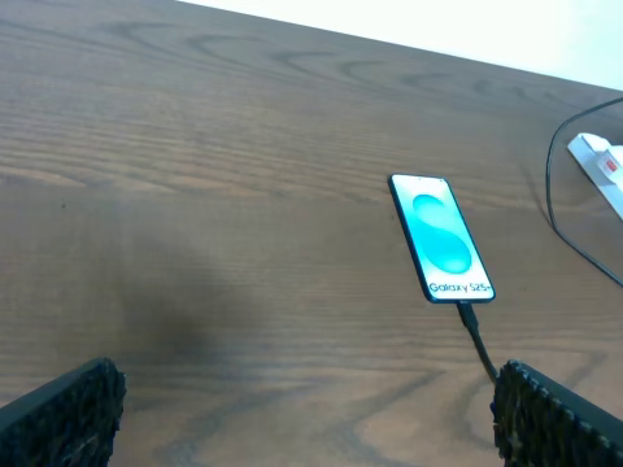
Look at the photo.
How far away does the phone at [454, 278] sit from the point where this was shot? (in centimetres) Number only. 40.0
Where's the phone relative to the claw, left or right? right
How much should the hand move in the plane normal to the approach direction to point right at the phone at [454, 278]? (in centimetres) 13.6 right and 14.1 down
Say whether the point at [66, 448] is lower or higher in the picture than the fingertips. lower
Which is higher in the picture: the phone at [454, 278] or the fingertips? the phone at [454, 278]
